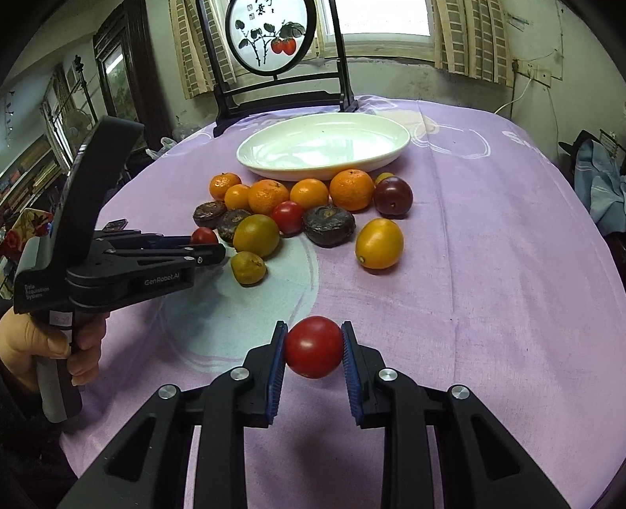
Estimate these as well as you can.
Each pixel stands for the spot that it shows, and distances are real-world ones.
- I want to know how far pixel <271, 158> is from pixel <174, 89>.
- ~153.3 cm.
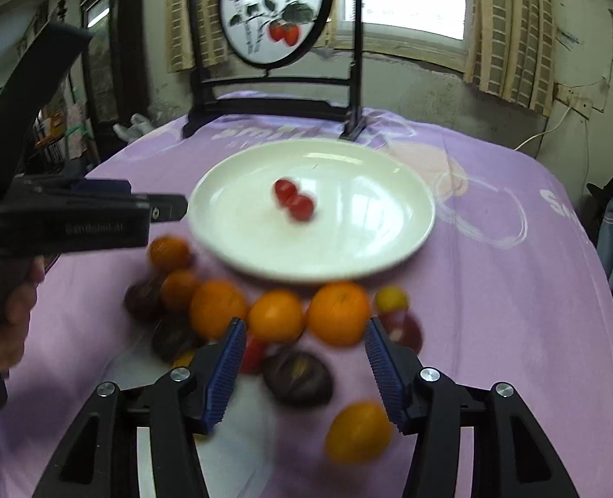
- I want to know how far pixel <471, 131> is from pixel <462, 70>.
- ~25.6 cm.
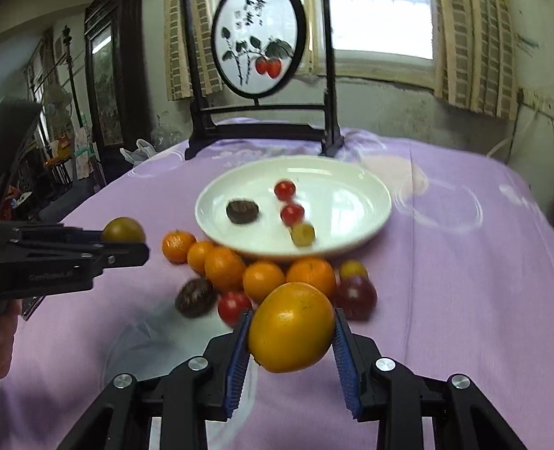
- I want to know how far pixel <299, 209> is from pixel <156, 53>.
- ~163.0 cm.
